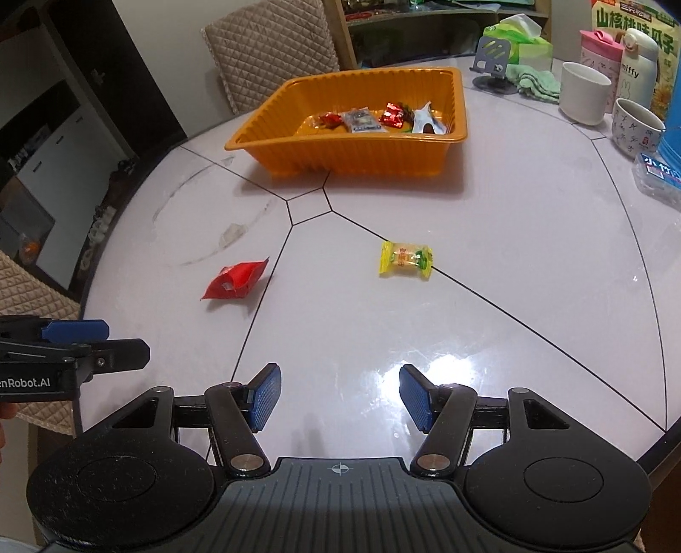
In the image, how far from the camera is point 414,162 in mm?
313

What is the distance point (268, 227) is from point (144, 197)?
0.321 metres

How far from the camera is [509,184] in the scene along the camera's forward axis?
29.9 cm

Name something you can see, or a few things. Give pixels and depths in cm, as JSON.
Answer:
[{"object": "yellow candy", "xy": [405, 260], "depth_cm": 26.2}]

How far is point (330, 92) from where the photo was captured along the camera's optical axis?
0.424m

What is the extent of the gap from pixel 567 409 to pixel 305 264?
0.858 feet

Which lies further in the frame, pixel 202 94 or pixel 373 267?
pixel 202 94

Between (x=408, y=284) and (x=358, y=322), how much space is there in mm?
53

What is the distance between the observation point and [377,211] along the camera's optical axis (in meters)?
0.317

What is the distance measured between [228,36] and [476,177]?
3.447 feet

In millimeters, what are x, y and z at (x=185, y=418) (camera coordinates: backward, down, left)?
(-83, 38, 47)

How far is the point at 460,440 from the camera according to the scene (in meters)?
0.064

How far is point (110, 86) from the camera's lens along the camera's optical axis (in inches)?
72.26

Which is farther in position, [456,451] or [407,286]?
[407,286]

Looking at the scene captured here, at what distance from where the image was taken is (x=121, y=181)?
2.203 m

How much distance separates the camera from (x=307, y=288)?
0.943 feet

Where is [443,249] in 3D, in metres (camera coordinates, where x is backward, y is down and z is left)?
(-0.275, -0.041, -0.093)

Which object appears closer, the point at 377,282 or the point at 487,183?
the point at 377,282
